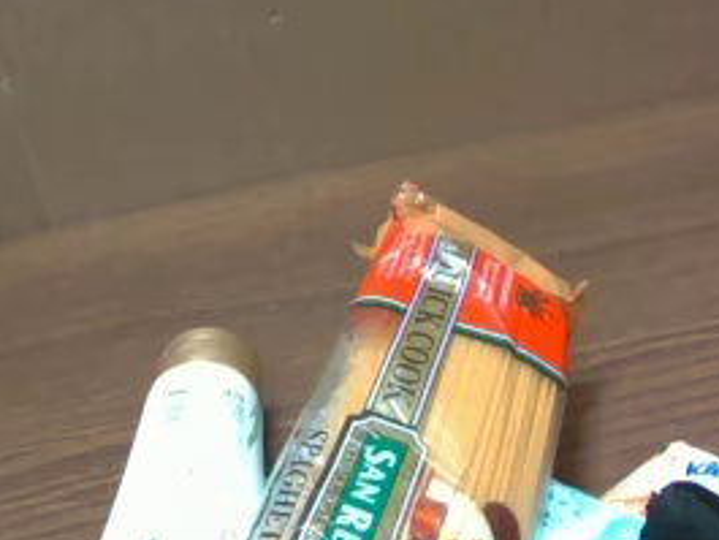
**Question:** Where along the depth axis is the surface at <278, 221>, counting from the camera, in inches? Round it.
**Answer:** Approx. 23 in.

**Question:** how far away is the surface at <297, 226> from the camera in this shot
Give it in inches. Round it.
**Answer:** Approx. 22 in.

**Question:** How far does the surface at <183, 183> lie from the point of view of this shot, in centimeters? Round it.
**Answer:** Approx. 62 cm.

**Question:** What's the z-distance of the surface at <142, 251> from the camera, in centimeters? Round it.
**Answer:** Approx. 57 cm.

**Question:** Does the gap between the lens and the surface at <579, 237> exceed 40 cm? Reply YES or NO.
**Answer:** YES.

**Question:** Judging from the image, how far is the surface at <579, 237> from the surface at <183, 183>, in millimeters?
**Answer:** Approx. 277 mm.

